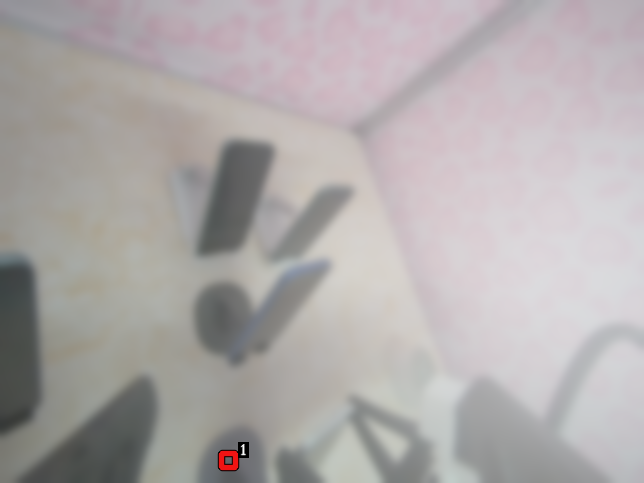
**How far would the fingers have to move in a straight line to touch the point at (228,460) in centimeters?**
32.8 cm.

